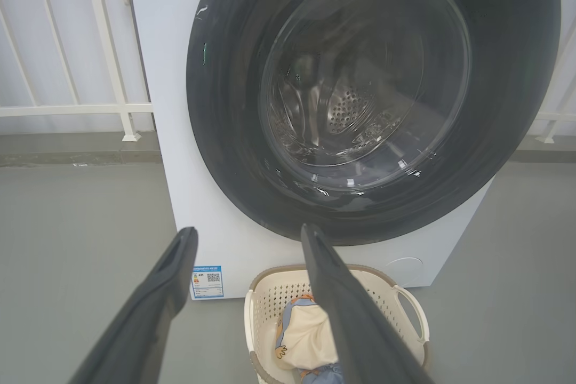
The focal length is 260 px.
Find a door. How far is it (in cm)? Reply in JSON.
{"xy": [225, 134], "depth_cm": 35.1}
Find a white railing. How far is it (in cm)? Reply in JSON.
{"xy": [23, 110], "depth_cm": 92.1}
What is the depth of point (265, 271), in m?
0.506
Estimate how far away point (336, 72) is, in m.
0.400
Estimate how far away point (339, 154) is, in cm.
46.9
